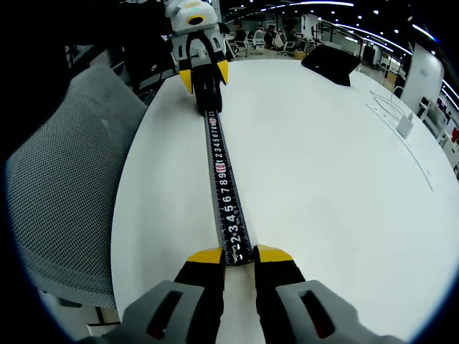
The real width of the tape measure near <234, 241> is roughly 2.5 cm.
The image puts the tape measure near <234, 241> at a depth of 12.1 cm.
